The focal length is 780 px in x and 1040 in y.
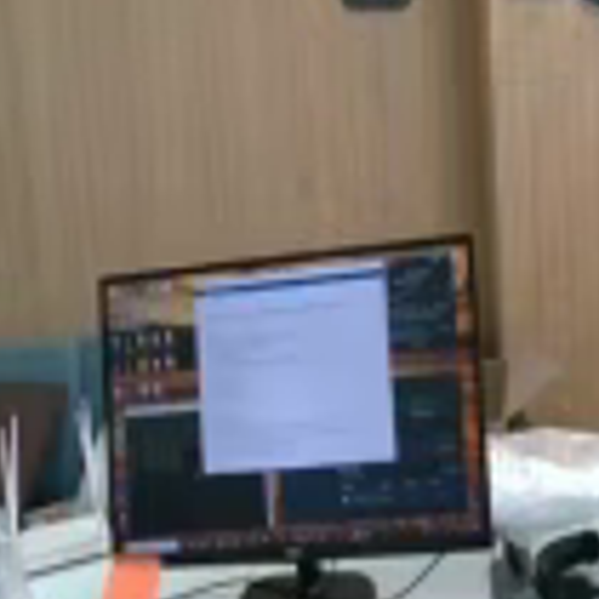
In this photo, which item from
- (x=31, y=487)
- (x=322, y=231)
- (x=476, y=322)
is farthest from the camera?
(x=322, y=231)

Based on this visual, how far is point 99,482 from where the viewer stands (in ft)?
5.539

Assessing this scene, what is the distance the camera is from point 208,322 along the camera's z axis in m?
1.119

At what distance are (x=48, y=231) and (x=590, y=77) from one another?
181.2 cm

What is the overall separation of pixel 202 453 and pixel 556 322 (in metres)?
1.673

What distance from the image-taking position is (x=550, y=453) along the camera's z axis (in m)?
1.178

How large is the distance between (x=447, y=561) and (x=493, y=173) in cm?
141.6

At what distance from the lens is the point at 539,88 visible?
2.413 meters

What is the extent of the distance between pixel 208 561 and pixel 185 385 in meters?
0.190

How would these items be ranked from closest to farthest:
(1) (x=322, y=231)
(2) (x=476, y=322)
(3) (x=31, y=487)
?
(2) (x=476, y=322)
(3) (x=31, y=487)
(1) (x=322, y=231)

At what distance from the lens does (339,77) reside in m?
2.611

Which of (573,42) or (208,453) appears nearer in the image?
(208,453)

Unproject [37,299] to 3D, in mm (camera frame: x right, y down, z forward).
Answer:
(-899, -1, 2686)

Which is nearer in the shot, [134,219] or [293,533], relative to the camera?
[293,533]

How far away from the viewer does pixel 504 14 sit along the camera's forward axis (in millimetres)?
2391

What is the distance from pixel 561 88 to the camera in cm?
241.4

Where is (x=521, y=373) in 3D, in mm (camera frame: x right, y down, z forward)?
(615, 153, 2162)

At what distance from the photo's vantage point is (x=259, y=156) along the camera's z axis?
263.7 cm

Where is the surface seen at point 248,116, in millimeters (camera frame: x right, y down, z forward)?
(-172, -464, 2623)

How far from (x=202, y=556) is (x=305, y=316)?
0.965ft

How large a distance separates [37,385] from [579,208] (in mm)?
1769

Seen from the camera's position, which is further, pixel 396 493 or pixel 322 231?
pixel 322 231

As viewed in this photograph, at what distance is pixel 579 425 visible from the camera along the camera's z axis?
2.521 m
